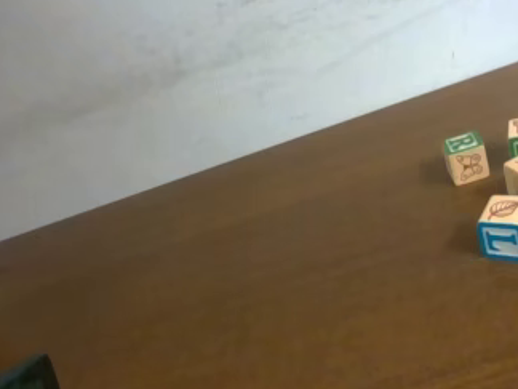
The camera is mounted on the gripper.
**When listing objects in order starting from the image's left edge, does the blue-faced block at pixel (509, 228) come before or after the gripper?**
after

**Using screen coordinates where y increases downward, is the dy needed to move a cursor from the bold green-framed letter to the blue-faced block at pixel (509, 228) positive or negative?**
positive

**If the robot kept only the left half of the image, would the bold green-framed letter still be visible?**
no

**If this image were rotated 180 degrees, which side of the gripper would the bold green-framed letter be on, right or left?**
left

**If this image were a map with north pointing down, which of the bold green-framed letter or the blue-faced block at pixel (509, 228) would lie further north?**
the blue-faced block

